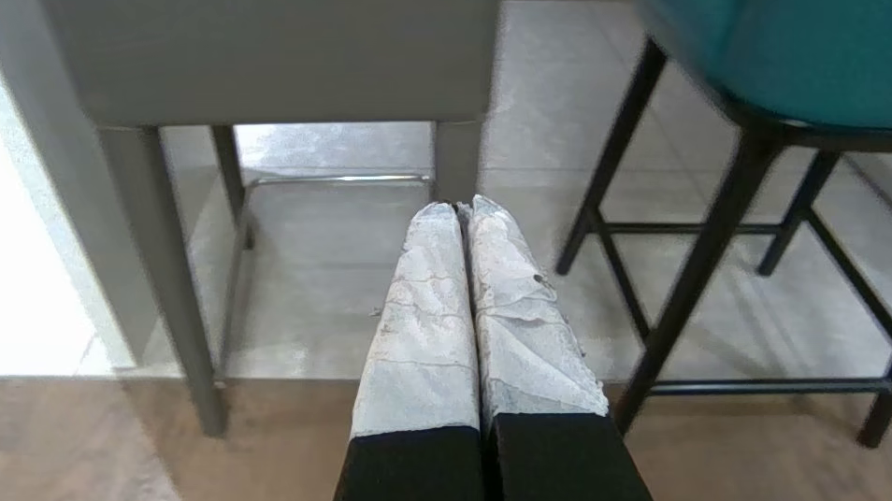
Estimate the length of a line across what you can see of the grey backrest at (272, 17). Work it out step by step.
Real size ≈ 36.1 cm
Edges: (49, 17), (496, 17)
Size in the image = 496 − 49 = 447 px
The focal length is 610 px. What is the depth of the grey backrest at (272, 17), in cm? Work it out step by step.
Distance from the camera = focal length × real size ÷ size in the image = 610 × 36.1 ÷ 447 = 49.3 cm
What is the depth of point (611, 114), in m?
1.65
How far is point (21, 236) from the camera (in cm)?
124.5
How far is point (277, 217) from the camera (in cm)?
130.0
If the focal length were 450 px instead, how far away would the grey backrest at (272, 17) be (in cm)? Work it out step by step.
Distance from the camera = focal length × real size ÷ size in the image = 450 × 36.1 ÷ 447 = 36.3 cm
